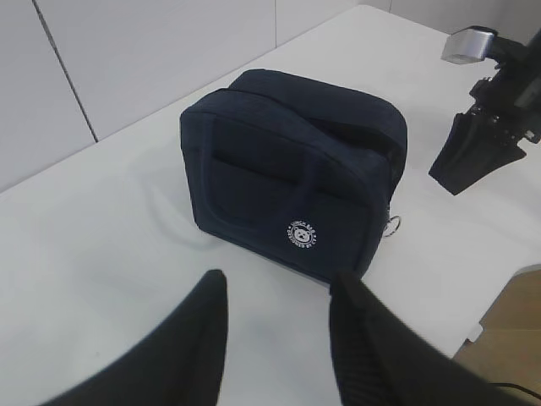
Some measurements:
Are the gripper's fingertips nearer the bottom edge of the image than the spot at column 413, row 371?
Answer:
No.
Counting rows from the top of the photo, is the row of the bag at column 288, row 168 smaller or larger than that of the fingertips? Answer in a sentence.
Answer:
The row number is smaller for the bag at column 288, row 168.
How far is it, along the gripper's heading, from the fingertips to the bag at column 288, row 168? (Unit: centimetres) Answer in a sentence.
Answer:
The forward offset of the bag at column 288, row 168 from the gripper's fingertips along the approach axis is 25.5 centimetres.
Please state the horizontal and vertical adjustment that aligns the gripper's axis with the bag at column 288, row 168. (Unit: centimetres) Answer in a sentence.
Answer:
Aligning the claw with the bag at column 288, row 168 in gripper coordinates takes 1.2 centimetres right and 4.4 centimetres down.
